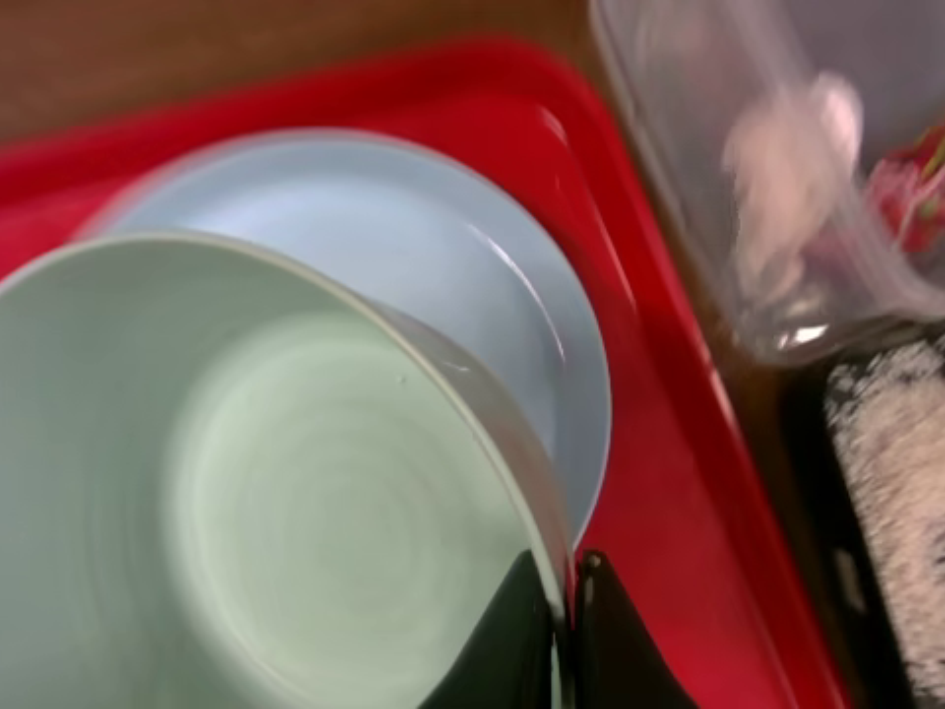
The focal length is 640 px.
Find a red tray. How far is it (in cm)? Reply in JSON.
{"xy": [481, 99], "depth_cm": 25.2}
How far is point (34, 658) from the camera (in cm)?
11.5
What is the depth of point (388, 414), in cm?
12.7
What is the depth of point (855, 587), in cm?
22.9
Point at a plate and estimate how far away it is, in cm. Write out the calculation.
Pixel: (359, 203)
Opposite edges: (193, 153), (610, 409)
Size in the image = √((610 - 193)² + (409 - 153)²) = 489 px
Actual size ≈ 16.4 cm
Depth = focal length · actual size / size in the image = 640 · 16.4 / 489 = 21.5 cm
